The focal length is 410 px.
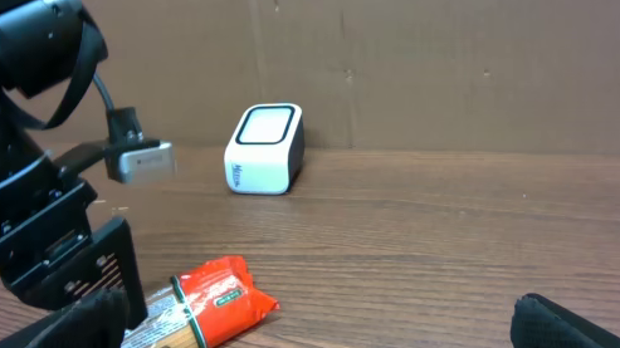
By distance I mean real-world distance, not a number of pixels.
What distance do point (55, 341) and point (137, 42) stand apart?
0.739m

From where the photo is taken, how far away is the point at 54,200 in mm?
250

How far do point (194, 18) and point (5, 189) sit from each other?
0.492 metres

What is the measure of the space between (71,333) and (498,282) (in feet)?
1.161

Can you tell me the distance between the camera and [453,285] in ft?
1.176

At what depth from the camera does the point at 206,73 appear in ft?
2.276

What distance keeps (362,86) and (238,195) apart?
245mm

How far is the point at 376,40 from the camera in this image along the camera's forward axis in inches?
22.51

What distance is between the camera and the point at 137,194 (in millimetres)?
596

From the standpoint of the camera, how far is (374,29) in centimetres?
56.6

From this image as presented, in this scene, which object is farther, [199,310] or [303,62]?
[303,62]

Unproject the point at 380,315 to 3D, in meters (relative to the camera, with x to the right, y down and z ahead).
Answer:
(0.058, 0.117, 0.338)

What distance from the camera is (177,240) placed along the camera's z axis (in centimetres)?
47.4

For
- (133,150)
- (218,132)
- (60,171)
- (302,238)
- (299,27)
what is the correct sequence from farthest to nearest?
(218,132)
(299,27)
(302,238)
(133,150)
(60,171)

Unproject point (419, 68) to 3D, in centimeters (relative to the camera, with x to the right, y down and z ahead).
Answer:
(15.5, -14.9, 56.9)

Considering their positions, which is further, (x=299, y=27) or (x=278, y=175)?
(x=299, y=27)

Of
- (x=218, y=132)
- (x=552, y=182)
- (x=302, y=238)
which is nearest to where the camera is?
(x=302, y=238)

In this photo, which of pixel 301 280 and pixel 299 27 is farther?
pixel 299 27

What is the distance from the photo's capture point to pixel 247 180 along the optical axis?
1.783ft

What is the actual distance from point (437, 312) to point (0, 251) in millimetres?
303

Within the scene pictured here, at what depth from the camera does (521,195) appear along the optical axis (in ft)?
1.554

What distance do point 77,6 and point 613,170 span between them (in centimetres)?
58.7

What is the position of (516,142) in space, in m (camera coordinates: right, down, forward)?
(0.293, -0.045, 0.569)
